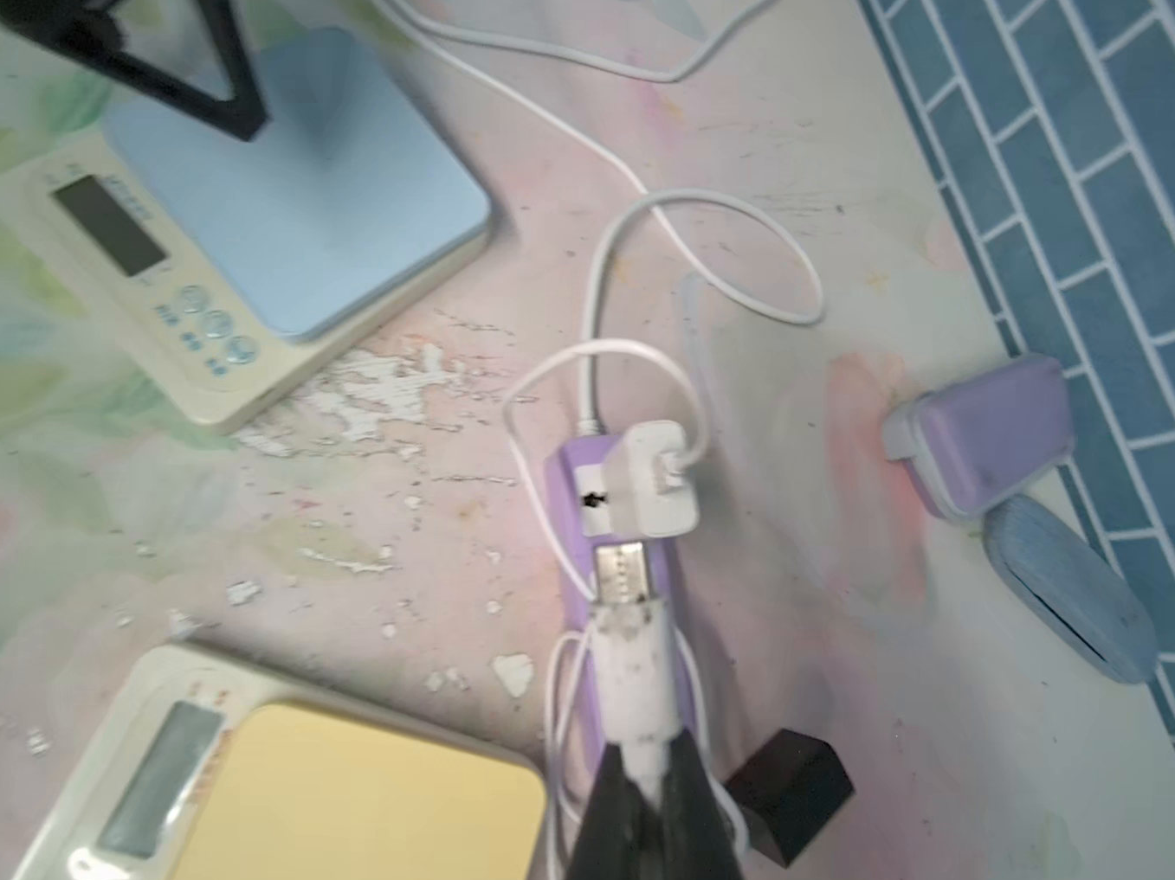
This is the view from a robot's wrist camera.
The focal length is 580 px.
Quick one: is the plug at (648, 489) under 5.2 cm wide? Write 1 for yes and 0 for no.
1

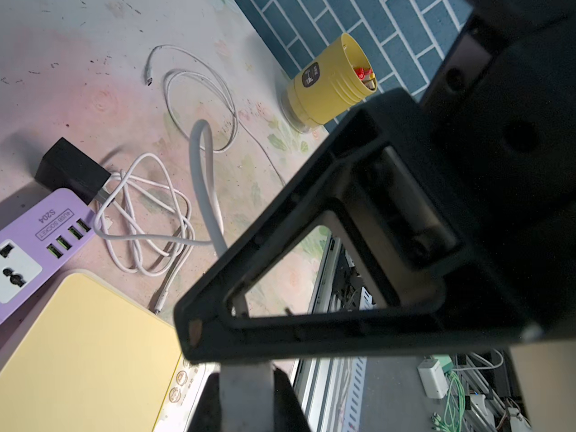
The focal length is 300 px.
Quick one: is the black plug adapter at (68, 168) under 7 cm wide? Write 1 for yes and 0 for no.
1

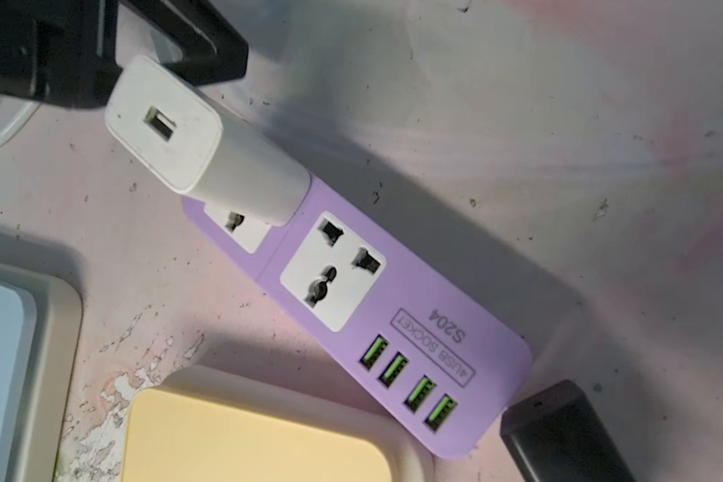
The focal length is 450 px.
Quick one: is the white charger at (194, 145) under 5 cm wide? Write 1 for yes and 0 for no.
1

